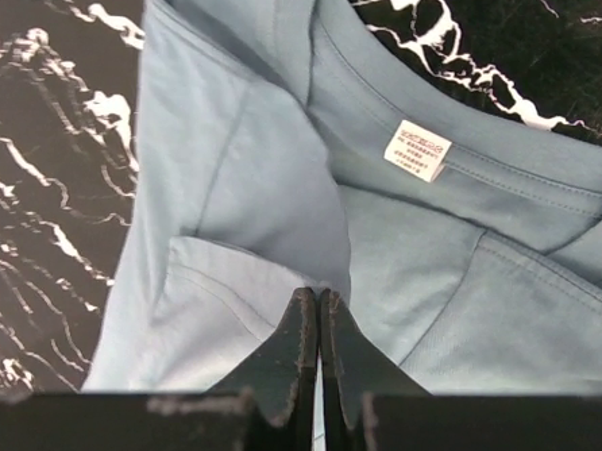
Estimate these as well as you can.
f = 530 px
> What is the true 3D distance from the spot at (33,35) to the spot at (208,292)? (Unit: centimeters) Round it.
23
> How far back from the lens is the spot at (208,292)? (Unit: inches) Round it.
10
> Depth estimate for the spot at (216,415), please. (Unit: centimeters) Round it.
3
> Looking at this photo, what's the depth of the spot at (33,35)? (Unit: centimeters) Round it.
36
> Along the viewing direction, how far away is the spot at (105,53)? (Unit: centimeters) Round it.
33
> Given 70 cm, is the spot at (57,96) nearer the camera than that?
Yes.
